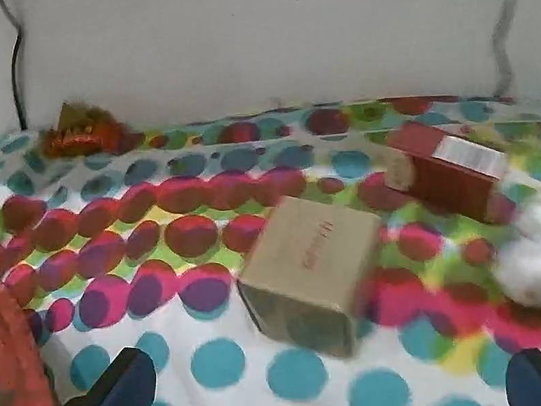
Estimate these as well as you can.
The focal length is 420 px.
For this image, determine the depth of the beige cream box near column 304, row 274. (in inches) 5.8 in
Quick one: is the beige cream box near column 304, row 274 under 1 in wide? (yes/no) no
